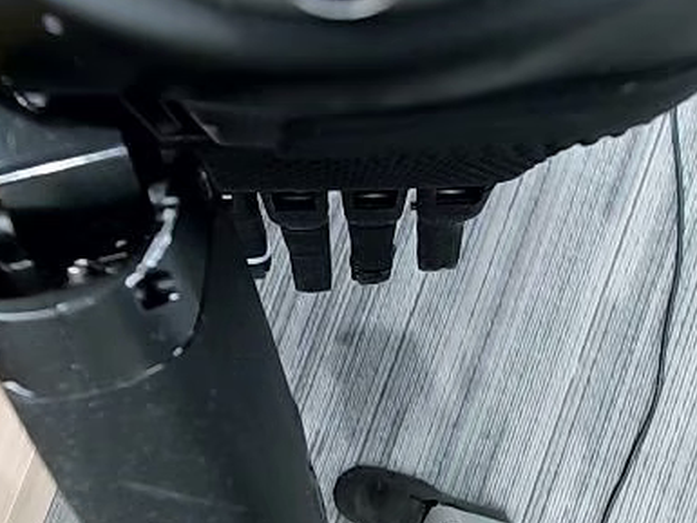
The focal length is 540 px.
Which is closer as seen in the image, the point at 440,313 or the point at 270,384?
the point at 270,384

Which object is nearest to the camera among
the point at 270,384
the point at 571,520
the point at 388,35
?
the point at 388,35

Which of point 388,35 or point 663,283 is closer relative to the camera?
point 388,35

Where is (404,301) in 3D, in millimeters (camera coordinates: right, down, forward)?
(57, 42, 557)

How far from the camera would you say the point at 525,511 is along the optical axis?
0.492 meters

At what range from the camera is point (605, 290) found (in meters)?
0.536

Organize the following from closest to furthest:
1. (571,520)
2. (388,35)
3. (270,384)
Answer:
(388,35) → (270,384) → (571,520)

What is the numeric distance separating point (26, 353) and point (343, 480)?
514 mm

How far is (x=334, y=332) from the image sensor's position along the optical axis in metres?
0.559

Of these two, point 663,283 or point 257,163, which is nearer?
point 257,163

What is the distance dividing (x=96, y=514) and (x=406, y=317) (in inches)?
19.78

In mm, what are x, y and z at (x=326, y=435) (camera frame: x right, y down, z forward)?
(-21, 177, 534)

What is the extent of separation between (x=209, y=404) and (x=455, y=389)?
0.498 meters

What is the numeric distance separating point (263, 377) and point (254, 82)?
35 mm

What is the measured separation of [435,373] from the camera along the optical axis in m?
0.535

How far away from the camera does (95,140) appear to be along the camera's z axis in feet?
0.179

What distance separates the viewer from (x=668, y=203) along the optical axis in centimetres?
55.0

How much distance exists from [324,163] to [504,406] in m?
0.497

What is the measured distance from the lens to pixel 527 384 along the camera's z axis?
1.711ft

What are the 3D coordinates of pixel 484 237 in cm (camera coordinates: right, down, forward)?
(13.6, -2.2, 56.3)

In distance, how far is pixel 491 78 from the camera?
5.4 cm

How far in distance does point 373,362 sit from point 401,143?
0.496 meters

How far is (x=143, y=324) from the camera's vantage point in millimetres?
52
